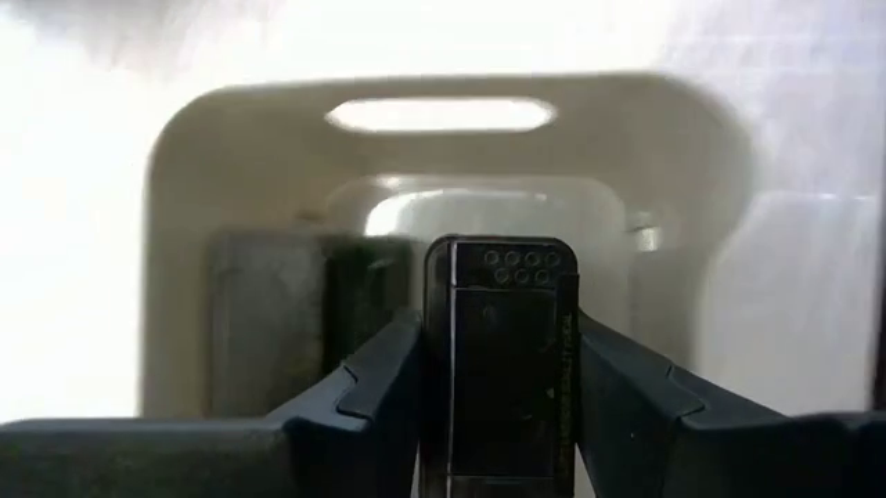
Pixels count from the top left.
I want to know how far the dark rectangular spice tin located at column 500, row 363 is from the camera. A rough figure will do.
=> About 3 inches
